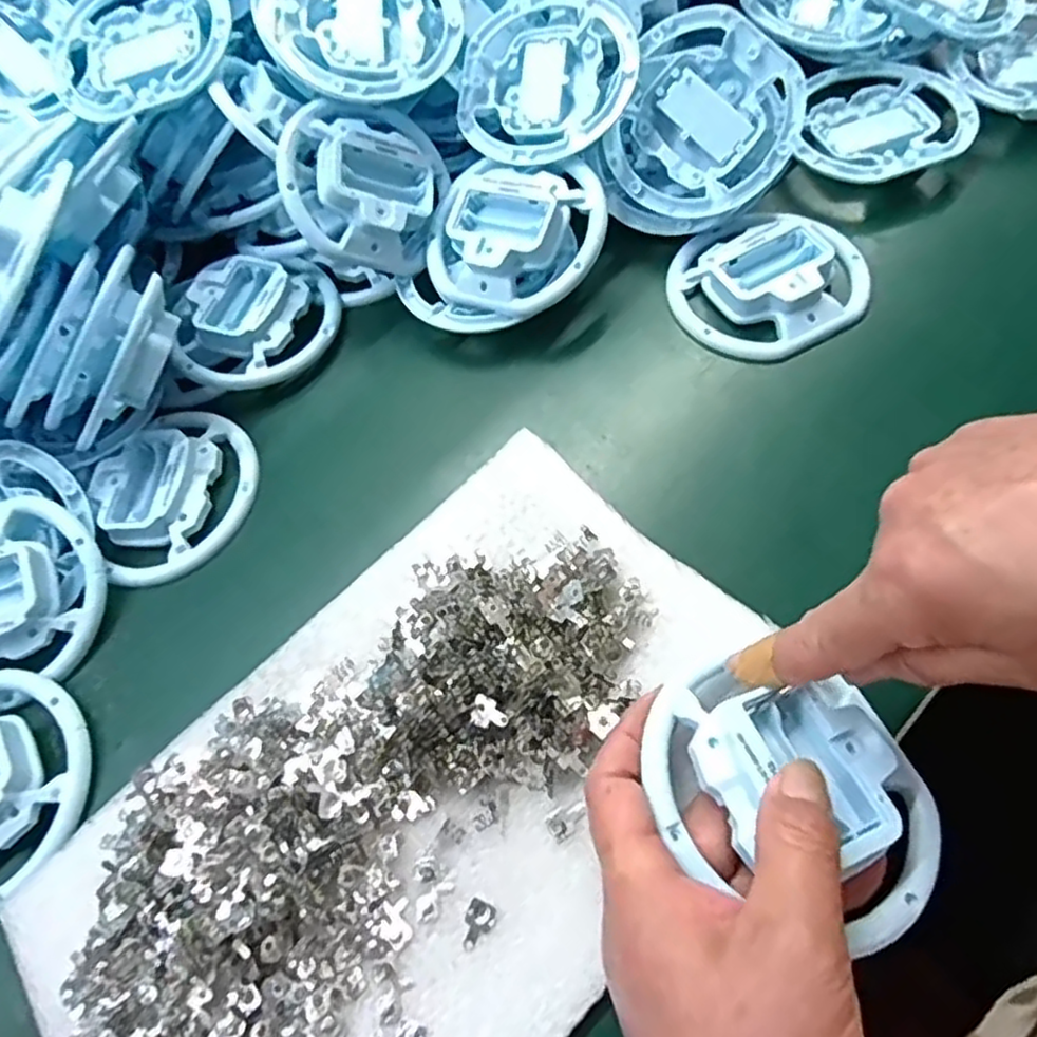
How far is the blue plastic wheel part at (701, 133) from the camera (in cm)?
41.6
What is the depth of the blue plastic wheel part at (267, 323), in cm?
43.8
